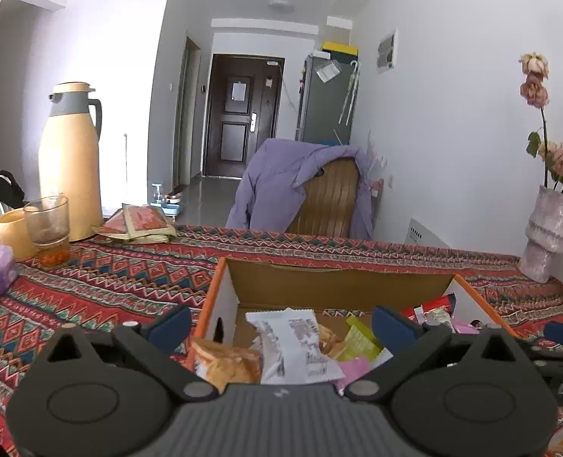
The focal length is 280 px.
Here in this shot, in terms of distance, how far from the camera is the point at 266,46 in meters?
3.928

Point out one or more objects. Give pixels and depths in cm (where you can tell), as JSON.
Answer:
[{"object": "glass", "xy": [50, 227]}, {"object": "orange-brown packet", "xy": [224, 364], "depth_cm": 16.5}, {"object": "purple jacket", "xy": [275, 187], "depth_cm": 112.9}, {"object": "yellow cup", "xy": [14, 231]}, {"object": "tan thermos", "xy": [71, 162], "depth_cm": 41.1}, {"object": "white packet", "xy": [296, 345], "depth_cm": 20.3}]

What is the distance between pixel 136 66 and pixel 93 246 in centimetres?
247.8

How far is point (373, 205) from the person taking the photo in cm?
204.9

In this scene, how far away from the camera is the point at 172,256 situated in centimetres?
46.1

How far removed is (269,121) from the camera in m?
4.427

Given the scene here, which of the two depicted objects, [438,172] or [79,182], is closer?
[79,182]

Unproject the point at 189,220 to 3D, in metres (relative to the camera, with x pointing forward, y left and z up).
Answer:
(2.705, 0.912, 0.082)

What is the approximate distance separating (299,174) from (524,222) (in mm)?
884

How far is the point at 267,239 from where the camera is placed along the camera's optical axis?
1.912 feet

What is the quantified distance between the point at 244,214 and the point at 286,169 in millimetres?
258

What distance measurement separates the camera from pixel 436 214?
1.282 m

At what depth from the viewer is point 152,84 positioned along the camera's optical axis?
2.189 metres

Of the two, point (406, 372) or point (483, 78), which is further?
point (483, 78)

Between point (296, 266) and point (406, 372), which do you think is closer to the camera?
point (406, 372)

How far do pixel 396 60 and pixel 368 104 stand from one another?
0.641 meters

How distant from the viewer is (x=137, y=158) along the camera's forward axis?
2.403 metres

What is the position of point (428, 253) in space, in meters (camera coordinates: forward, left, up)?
(0.613, -0.350, -0.058)
